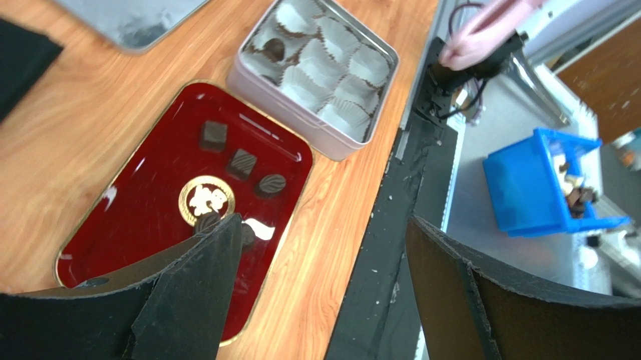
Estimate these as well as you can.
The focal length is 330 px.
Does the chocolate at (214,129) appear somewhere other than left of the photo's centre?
no
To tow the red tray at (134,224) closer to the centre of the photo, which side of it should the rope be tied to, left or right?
right
